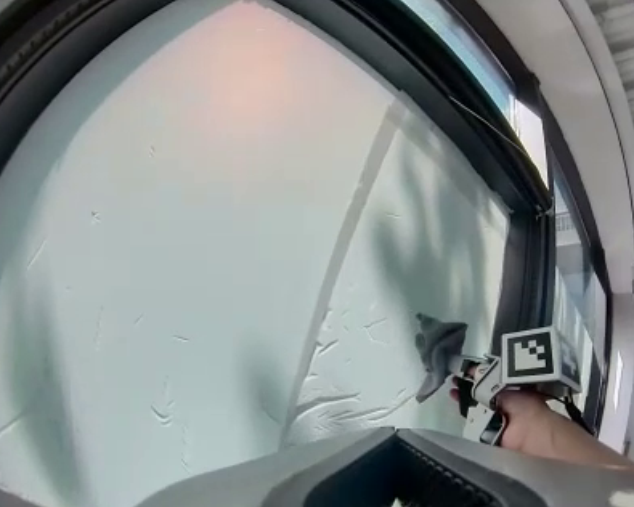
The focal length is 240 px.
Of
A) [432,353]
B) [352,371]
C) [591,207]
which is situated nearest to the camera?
[352,371]

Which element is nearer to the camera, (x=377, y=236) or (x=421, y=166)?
(x=377, y=236)

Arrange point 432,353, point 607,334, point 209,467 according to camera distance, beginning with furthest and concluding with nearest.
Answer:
point 607,334
point 432,353
point 209,467

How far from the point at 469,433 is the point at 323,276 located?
267 mm

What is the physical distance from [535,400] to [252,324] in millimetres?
322

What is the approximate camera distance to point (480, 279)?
0.408 metres

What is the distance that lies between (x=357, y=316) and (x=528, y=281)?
0.402 m

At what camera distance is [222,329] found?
235 millimetres

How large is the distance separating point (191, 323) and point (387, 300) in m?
0.232

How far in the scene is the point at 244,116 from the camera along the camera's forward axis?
0.291 metres

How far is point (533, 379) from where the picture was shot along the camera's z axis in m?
0.158

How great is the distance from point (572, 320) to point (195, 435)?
139.8 cm

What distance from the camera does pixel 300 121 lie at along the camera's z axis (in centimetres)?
31.9

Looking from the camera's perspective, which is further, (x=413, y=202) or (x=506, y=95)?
(x=506, y=95)

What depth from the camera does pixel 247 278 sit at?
0.841 feet

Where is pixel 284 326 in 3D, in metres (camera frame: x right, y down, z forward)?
(-0.036, 0.076, 0.257)

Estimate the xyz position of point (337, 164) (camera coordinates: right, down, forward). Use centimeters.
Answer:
(2.4, -11.9, 32.6)

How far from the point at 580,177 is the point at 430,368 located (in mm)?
1569

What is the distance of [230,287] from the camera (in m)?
0.247

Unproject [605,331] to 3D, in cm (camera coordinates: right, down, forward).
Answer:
(239.2, 52.5, 103.9)

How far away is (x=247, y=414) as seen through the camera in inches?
8.66

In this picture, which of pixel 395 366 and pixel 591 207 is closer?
pixel 395 366

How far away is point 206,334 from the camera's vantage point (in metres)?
0.229
